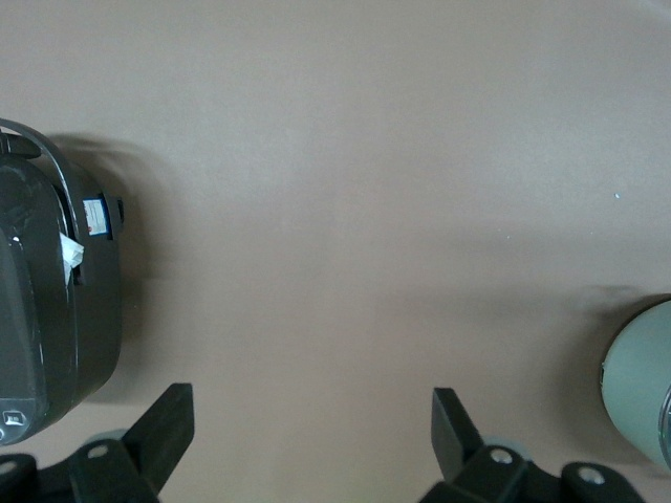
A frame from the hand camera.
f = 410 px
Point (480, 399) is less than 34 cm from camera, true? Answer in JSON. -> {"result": false}
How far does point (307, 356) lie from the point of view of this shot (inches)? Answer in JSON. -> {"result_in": 24.8}
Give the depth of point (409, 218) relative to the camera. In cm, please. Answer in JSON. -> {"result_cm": 59.0}
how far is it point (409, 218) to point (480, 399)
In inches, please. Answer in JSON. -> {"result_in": 12.0}
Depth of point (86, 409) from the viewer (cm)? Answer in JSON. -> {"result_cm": 66.0}
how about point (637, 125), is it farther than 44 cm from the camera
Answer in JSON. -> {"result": true}
